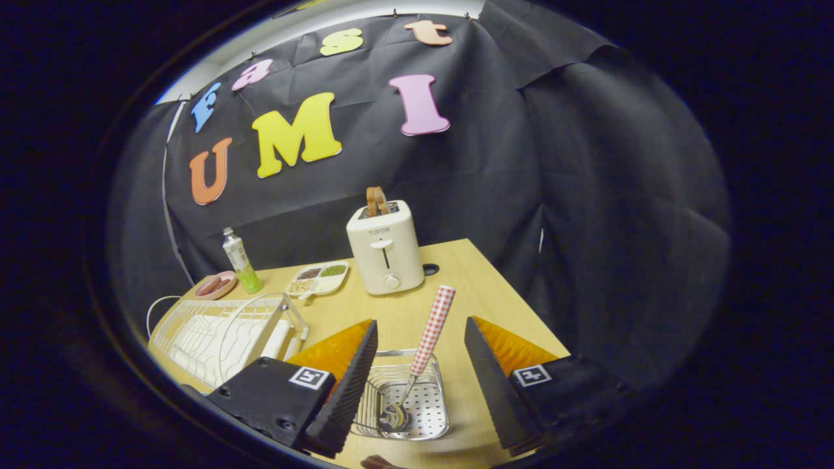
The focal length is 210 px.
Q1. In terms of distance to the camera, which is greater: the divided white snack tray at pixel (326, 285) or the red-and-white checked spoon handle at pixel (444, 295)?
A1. divided white snack tray

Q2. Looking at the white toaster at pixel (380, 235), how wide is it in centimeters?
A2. 12.0

